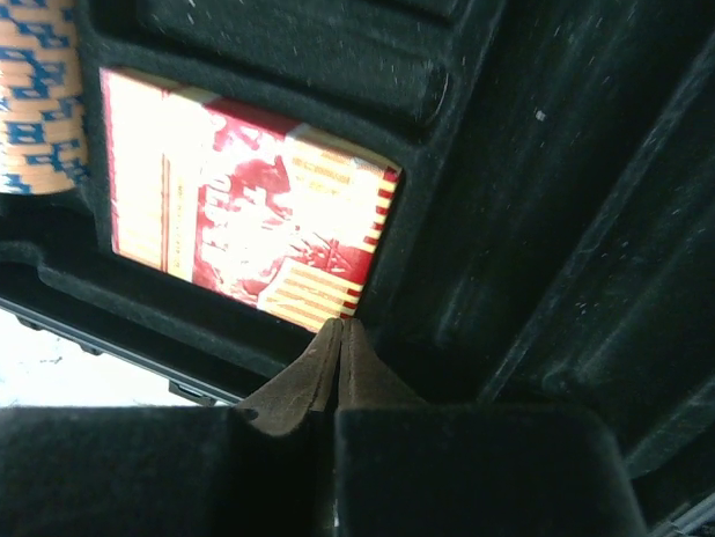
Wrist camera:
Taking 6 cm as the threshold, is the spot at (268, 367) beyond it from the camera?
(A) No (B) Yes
(B) Yes
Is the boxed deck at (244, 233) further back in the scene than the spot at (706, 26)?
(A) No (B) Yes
(B) Yes
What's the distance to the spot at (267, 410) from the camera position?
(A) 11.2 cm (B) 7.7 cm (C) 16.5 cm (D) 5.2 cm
(B) 7.7 cm
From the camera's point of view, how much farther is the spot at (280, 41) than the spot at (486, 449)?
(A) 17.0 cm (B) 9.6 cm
(B) 9.6 cm
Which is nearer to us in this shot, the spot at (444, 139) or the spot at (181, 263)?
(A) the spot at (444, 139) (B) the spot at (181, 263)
(A) the spot at (444, 139)
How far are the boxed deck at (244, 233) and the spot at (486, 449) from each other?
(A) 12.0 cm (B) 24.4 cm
(A) 12.0 cm
